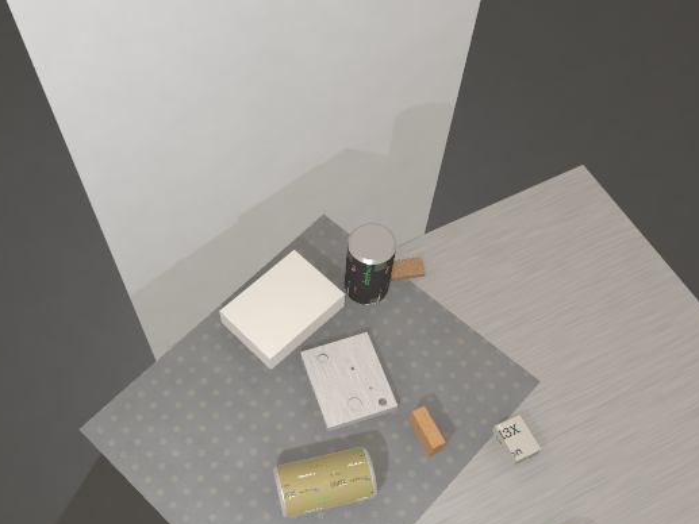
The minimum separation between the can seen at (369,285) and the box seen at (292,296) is 14mm.
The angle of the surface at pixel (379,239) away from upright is 90°.
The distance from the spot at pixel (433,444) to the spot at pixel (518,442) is 117mm.
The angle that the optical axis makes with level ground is 58°.
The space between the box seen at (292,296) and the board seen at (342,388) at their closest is 13mm.
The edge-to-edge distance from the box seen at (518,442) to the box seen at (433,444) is 77mm.
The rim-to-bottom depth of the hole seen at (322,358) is 6mm.
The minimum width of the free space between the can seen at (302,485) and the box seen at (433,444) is 80mm.
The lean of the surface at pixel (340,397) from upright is 89°.
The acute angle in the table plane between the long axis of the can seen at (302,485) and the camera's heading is 71°.
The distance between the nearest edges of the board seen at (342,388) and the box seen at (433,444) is 22mm.
